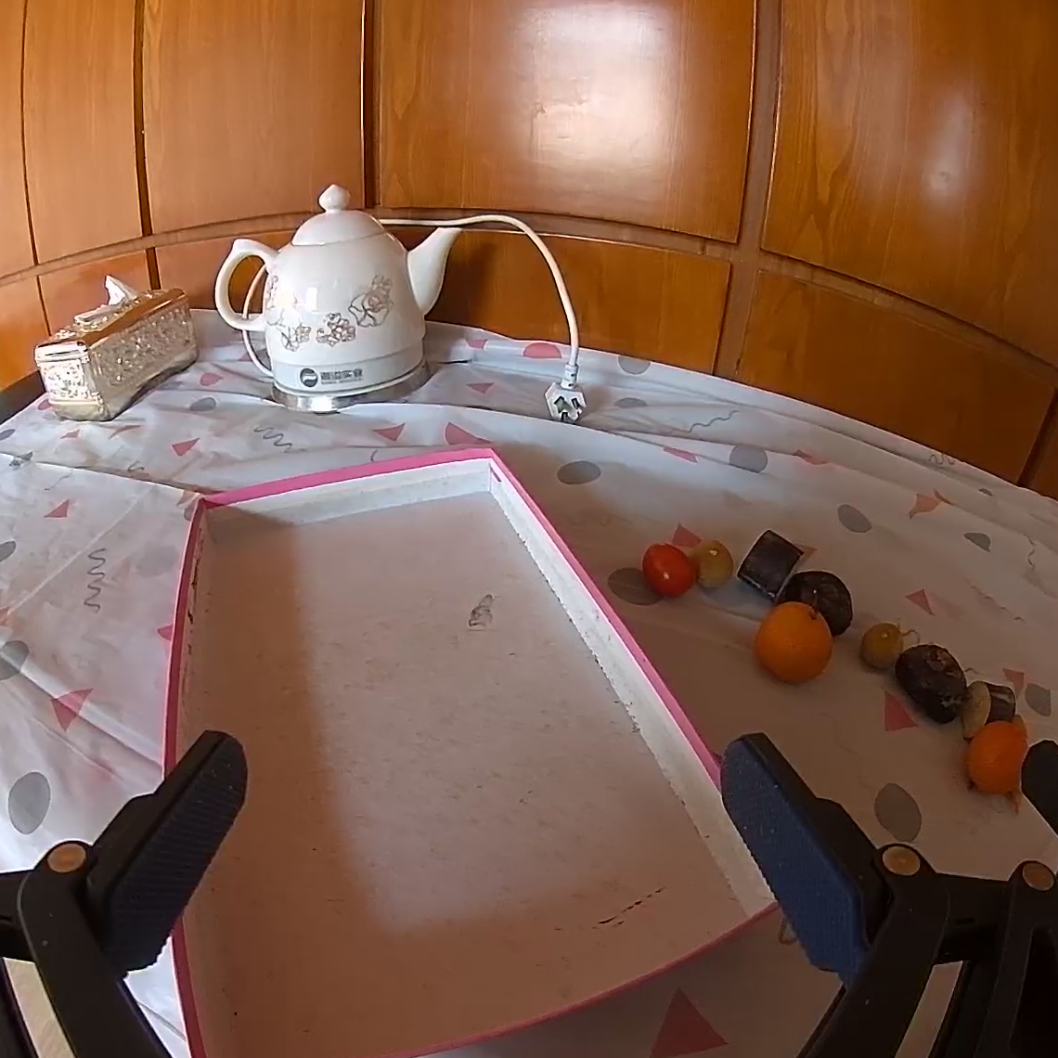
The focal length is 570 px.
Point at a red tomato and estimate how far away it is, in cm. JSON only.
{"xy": [670, 572], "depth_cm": 28.2}
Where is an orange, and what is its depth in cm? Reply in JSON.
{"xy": [793, 643], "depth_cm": 23.8}
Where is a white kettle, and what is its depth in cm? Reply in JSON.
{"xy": [345, 304], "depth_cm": 41.5}
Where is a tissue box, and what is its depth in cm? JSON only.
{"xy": [97, 363], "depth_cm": 45.3}
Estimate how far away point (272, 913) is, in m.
0.16
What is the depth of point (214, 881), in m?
0.17
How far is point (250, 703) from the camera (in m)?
0.23
